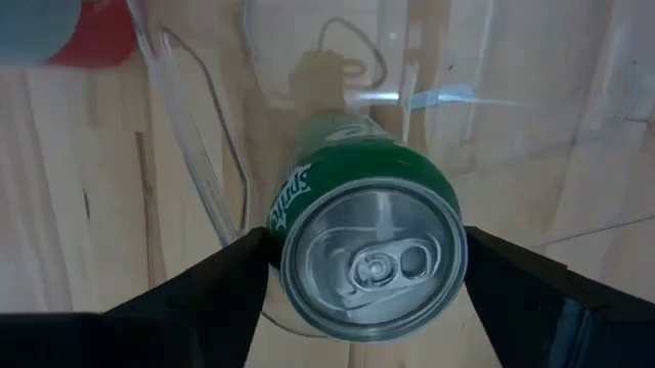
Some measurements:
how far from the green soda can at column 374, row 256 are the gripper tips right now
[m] approx 0.012 meters
